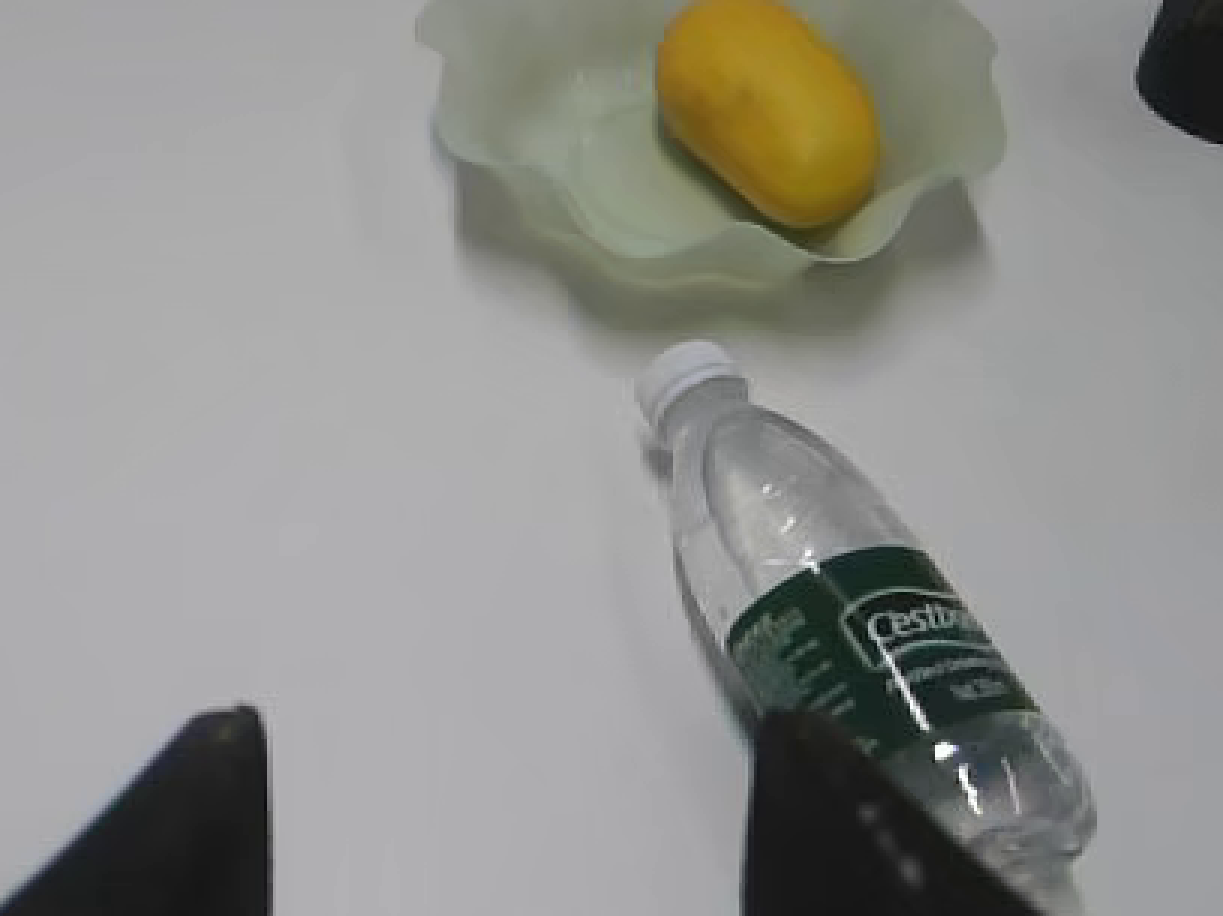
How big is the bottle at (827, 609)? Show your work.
Real size ≈ 17.8 cm
Edge pixels: (650, 367), (1030, 885)
Size in the image = √((1030 − 650)² + (885 − 367)²) = 642 px
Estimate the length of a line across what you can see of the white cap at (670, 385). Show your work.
Real size ≈ 3.0 cm
Edge pixels: (640, 404), (724, 352)
Size in the image = √((724 − 640)² + (404 − 352)²) = 99 px
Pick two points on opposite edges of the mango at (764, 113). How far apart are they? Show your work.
Real size ≈ 5.9 cm
Edge pixels: (712, 166), (831, 47)
Size in the image = √((831 − 712)² + (166 − 47)²) = 168 px
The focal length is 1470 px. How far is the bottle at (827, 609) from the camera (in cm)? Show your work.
Depth = focal length × real size ÷ size in the image = 1470 × 17.8 ÷ 642 = 40.8 cm
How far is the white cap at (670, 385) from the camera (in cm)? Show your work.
Depth = focal length × real size ÷ size in the image = 1470 × 3.0 ÷ 99 = 44.5 cm
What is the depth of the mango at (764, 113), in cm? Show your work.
Depth = focal length × real size ÷ size in the image = 1470 × 5.9 ÷ 168 = 51.6 cm
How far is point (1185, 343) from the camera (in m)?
0.505
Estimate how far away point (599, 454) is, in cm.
46.8
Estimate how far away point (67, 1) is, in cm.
64.2
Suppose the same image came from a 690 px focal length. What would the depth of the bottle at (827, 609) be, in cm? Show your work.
Depth = focal length × real size ÷ size in the image = 690 × 17.8 ÷ 642 = 19.1 cm
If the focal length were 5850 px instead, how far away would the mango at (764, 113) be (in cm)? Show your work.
Depth = focal length × real size ÷ size in the image = 5850 × 5.9 ÷ 168 = 205.4 cm
